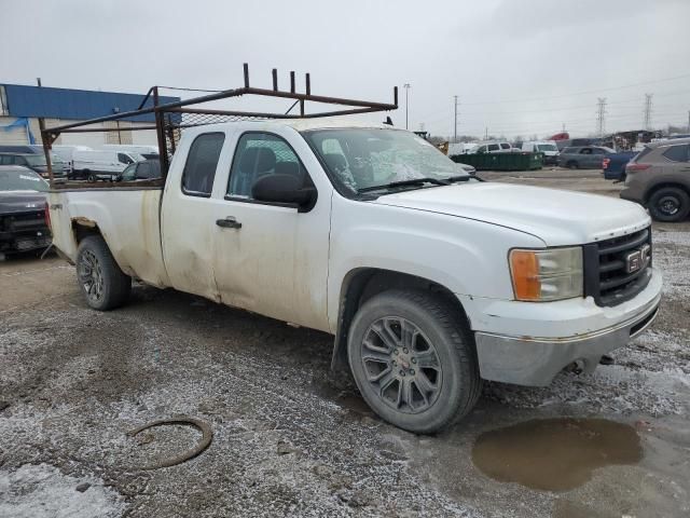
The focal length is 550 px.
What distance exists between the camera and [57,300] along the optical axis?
659 cm

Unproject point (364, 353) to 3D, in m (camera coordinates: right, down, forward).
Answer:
(0.12, 0.59, 3.46)

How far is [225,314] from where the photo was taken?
5.70m

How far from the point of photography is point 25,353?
4.81 meters

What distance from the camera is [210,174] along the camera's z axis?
446cm

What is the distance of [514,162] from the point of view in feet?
111

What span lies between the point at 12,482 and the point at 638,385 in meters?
3.91

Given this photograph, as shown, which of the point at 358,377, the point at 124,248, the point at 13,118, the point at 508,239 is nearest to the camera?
the point at 508,239

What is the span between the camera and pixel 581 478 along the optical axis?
2834 mm

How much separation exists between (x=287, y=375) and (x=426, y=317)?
1.52 metres

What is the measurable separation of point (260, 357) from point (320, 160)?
1761mm

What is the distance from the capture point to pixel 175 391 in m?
3.96

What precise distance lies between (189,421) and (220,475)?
68 centimetres

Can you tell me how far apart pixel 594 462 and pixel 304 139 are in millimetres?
2655

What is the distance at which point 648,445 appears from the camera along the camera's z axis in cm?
310

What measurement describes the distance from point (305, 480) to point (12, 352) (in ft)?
11.1

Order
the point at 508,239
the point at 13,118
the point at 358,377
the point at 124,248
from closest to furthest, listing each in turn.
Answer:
the point at 508,239
the point at 358,377
the point at 124,248
the point at 13,118

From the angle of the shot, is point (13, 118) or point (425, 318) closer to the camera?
point (425, 318)

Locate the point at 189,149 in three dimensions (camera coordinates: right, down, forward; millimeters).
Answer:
(-1321, -928, 4691)

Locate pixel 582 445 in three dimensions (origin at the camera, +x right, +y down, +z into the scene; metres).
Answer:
(1.35, 1.06, 3.14)

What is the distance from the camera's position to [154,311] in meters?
5.92

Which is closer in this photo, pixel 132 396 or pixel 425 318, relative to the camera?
pixel 425 318

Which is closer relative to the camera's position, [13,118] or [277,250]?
[277,250]
